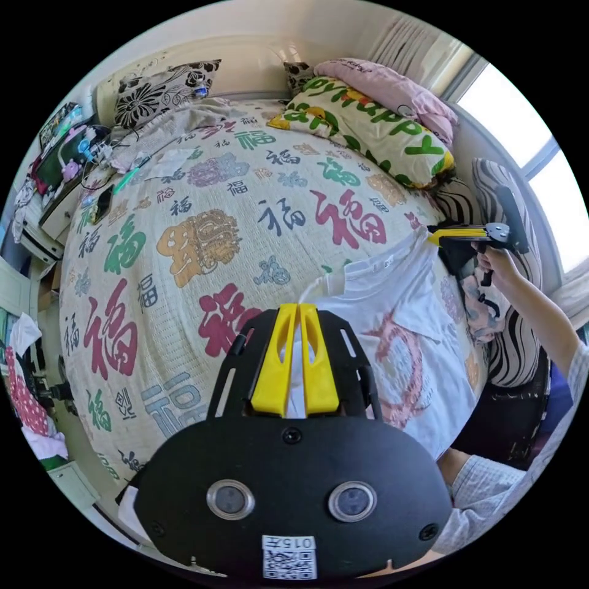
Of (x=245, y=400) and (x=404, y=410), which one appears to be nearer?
(x=245, y=400)

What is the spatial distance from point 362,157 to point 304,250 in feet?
1.983

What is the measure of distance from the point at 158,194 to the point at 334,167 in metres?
0.543

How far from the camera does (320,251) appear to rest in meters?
0.355

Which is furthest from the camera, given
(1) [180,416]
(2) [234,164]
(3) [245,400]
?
(2) [234,164]

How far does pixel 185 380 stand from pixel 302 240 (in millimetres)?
350

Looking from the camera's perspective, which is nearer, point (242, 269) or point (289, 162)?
point (242, 269)

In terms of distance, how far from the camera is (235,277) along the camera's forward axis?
1.001 ft

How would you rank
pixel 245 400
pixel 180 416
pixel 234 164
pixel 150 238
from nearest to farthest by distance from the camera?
1. pixel 245 400
2. pixel 180 416
3. pixel 150 238
4. pixel 234 164

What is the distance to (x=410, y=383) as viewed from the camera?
315mm

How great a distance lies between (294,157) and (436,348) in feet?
2.304

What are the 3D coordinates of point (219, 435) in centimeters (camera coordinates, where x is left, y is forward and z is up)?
(2.6, 4.4, -4.6)

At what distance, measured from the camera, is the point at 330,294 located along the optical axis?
328 mm

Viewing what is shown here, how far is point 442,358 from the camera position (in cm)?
35.8

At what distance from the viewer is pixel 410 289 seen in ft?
1.241

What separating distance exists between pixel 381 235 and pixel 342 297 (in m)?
0.234

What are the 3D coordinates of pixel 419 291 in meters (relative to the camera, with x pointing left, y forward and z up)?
(-0.321, 0.391, 0.022)

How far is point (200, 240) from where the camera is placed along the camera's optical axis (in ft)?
1.021

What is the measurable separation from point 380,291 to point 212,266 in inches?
13.89

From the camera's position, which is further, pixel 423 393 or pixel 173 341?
pixel 423 393

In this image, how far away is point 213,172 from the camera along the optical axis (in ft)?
1.220

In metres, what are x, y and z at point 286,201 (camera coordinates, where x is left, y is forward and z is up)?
(0.027, 0.380, 0.237)

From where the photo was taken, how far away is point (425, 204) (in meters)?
0.572
